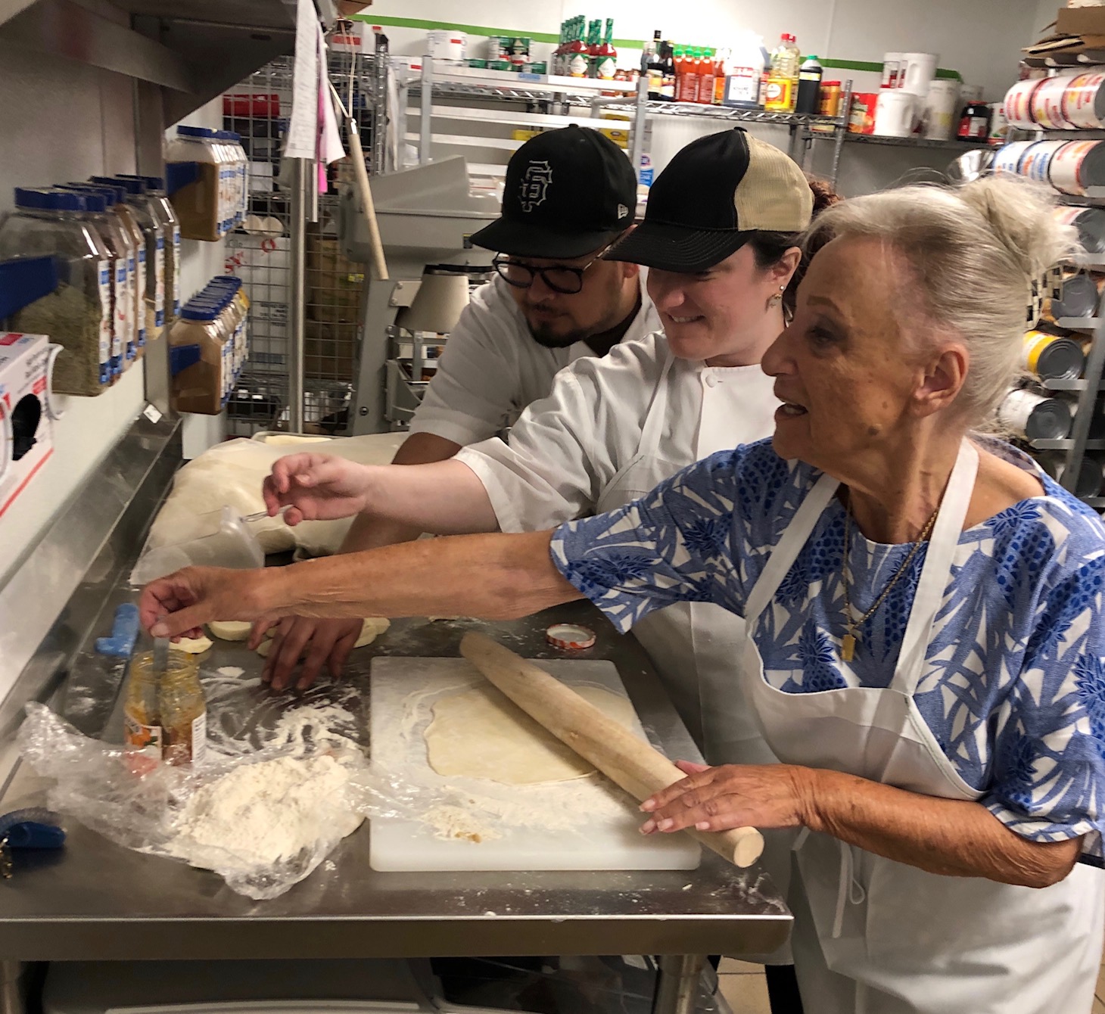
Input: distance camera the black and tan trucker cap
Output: 6.5ft.
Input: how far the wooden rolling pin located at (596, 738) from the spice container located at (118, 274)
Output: 2.5ft.
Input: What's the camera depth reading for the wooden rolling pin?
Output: 5.7ft.
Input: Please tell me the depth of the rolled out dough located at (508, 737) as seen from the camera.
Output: 5.9ft.
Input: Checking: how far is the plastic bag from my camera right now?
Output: 5.2ft.
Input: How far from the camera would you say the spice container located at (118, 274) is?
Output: 5.9ft.
